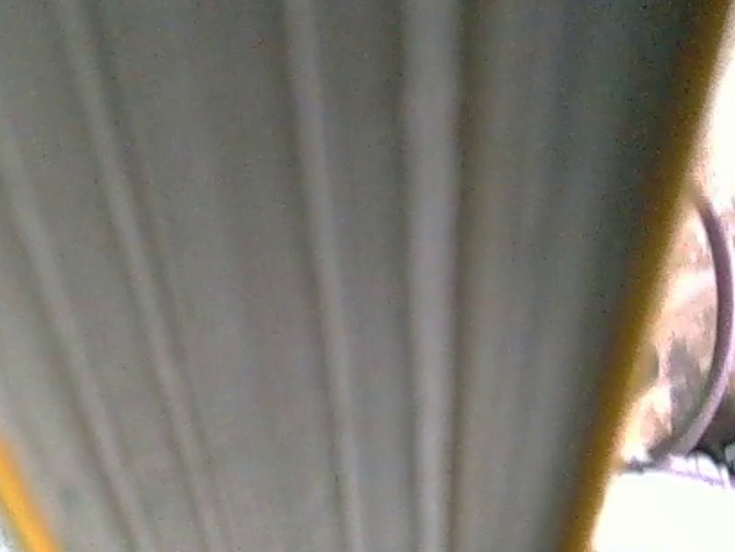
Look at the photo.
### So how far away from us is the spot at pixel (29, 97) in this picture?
4.4 centimeters

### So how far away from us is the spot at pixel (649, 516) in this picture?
44.4 centimeters

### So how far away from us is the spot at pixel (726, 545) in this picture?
48.9 centimeters

